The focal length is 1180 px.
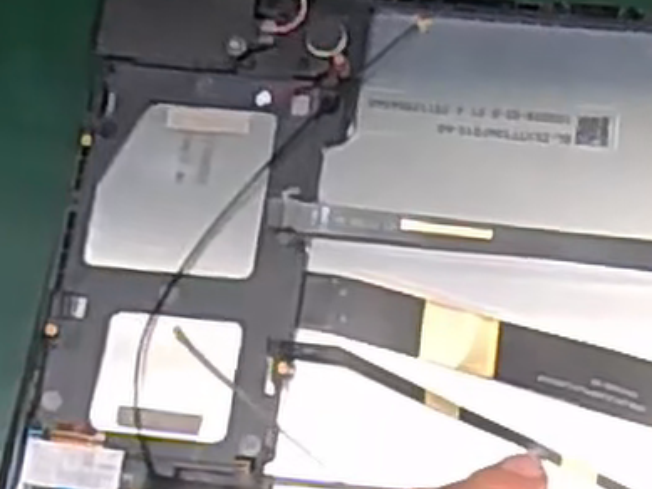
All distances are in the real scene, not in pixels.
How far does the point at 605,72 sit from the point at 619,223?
37 millimetres

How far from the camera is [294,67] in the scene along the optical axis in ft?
0.965

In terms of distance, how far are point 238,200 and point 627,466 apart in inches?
4.38

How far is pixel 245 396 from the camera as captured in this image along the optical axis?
279mm

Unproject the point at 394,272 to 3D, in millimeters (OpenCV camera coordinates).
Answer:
(17, 6, 278)

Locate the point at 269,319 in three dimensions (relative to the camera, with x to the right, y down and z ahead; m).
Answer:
(-0.012, 0.017, 0.282)

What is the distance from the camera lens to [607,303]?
0.262m

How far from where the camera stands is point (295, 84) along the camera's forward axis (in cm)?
29.4

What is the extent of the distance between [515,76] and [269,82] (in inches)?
2.31

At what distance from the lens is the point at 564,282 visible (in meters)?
0.267

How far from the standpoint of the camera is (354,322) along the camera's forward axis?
0.277 metres

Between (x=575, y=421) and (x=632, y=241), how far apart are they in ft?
0.143

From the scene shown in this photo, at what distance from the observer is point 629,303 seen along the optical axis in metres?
0.260

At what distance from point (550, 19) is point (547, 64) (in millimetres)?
12

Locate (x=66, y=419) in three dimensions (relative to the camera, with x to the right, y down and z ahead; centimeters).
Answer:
(-5.8, 4.1, 28.6)

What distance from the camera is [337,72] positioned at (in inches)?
11.51

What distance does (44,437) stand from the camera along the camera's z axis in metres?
0.286
